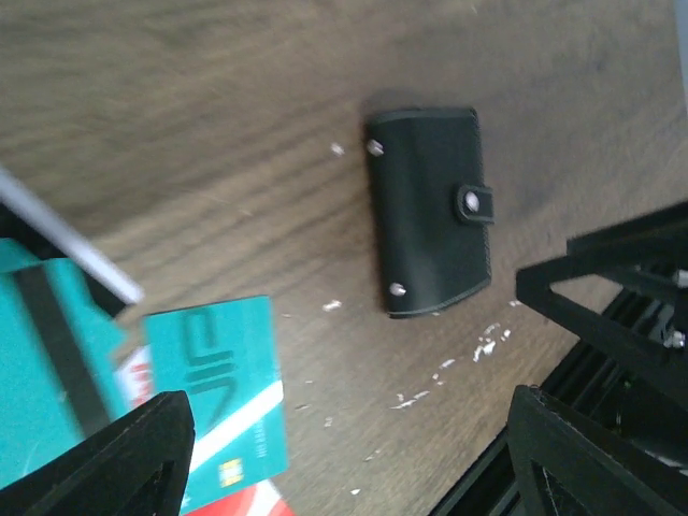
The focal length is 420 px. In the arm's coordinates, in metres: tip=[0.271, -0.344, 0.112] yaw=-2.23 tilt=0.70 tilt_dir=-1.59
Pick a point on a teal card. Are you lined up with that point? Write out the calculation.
Teal card: pixel (213, 352)
Going straight down, the gripper lands at: (216, 336)
Gap right in the picture: about -0.001 m
Gap up in the picture: about -0.007 m
Picture right, in the arm's axes = (cos(yaw), sin(yaw)) = (cos(-2.23), sin(-2.23)) = (-0.612, -0.790)
Picture up, in the arm's axes = (-sin(yaw), cos(yaw)) = (0.790, -0.612)
Move = gap right * picture right + gap up * picture up = -0.001 * (-0.612, -0.790) + (-0.007) * (0.790, -0.612) = (-0.005, 0.005) m
Goal = tip + move = (0.271, -0.344) + (-0.005, 0.005) = (0.266, -0.339) m
Length of the move = sqrt((-0.005)^2 + 0.005^2) = 0.007 m
Lined up (within 0.02 m)? 0.007 < 0.02, so yes
